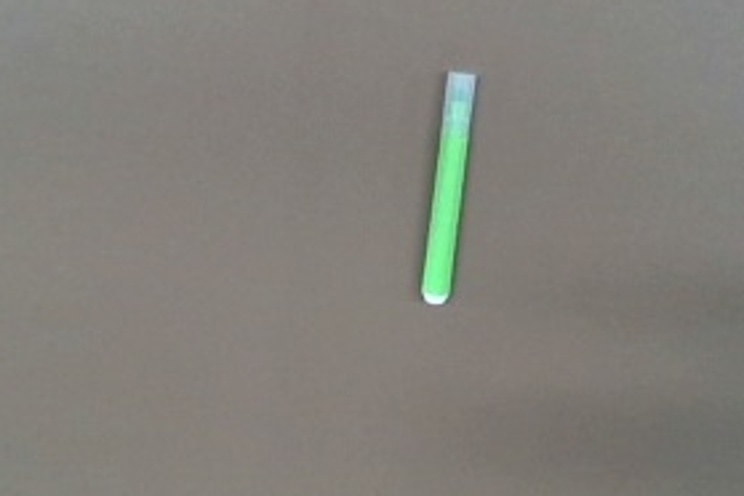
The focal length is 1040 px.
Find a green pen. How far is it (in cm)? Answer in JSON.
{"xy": [460, 84], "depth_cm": 57.2}
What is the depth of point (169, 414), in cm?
62.4
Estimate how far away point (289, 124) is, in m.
0.584
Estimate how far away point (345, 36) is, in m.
0.573
